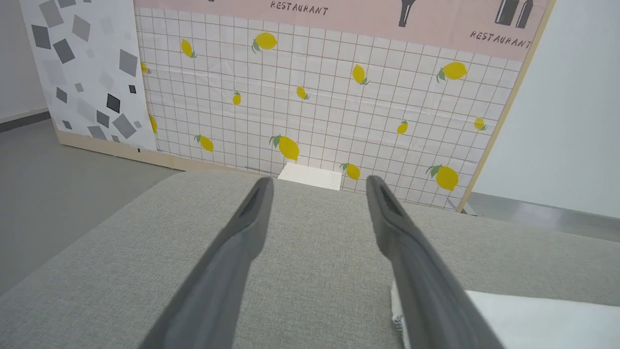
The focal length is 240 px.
**What's the camera's distance to the lemon-patterned wall panel near (316, 96)?
(a) 242.1 centimetres (b) 83.1 centimetres (c) 48.7 centimetres (d) 141.9 centimetres**
b

**I want the one farther from the camera, the spot at (544, 146) or the garment near (540, 320).
(a) the garment near (540, 320) (b) the spot at (544, 146)**
b

**Compute the depth of the spot at (256, 124) in camera coordinates.
(a) 48.2 centimetres (b) 91.5 centimetres (c) 25.4 centimetres**
b

**Does the spot at (480, 42) sit beyond the 40 centimetres mark from the camera?
(a) Yes (b) No**
a

**i need the depth for the spot at (359, 110)
(a) 39.1 centimetres (b) 82.9 centimetres**
b

